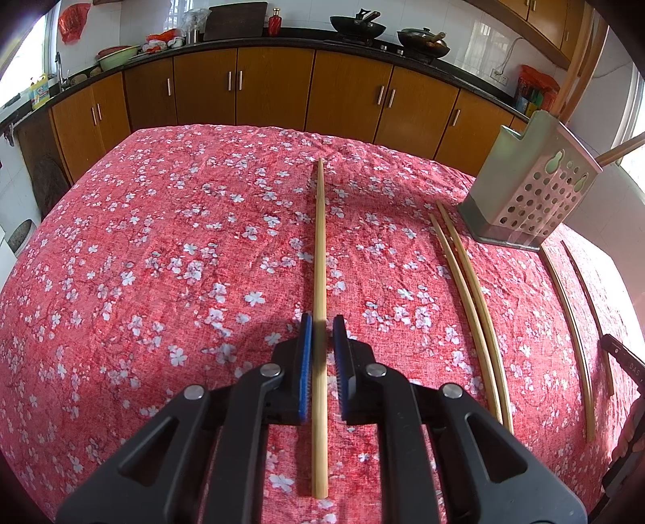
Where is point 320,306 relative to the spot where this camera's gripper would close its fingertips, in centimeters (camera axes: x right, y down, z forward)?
(0.0, -1.1, 0.5)

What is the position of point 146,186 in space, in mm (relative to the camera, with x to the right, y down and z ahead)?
(-169, -75, 188)

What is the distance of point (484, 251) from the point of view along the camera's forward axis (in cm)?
20.0

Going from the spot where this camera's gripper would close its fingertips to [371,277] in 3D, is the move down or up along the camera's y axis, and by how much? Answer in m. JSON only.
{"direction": "up", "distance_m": 0.025}

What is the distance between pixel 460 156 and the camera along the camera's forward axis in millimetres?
1230

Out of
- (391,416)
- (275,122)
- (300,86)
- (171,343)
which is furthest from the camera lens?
(275,122)

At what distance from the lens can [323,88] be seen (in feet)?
3.29

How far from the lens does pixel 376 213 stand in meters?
0.20

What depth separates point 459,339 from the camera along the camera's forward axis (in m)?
0.14

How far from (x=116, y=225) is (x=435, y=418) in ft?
0.79

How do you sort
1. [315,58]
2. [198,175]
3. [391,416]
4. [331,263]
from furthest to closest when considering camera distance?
[315,58] → [198,175] → [331,263] → [391,416]

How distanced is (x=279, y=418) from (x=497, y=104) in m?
1.62

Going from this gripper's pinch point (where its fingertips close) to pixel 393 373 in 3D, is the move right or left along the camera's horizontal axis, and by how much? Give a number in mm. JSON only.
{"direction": "right", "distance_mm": 24}

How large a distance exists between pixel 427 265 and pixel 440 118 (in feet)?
4.33

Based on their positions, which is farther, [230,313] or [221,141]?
[221,141]

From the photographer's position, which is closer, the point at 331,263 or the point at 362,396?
the point at 362,396

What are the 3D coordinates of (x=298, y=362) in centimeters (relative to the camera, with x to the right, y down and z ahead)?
(-0.8, 3.6, 8.3)

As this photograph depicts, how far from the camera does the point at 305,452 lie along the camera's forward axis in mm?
89

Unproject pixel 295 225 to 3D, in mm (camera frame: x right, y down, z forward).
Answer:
(-19, -28, 180)

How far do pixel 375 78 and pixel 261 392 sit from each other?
1320mm

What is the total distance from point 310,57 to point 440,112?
0.73 m

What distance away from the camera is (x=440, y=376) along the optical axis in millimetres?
121

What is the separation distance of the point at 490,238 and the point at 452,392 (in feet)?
0.67

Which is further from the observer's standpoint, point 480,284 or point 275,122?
point 275,122

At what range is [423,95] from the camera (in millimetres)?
983

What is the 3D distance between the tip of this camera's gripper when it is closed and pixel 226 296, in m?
0.06

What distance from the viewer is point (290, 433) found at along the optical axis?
0.09 meters
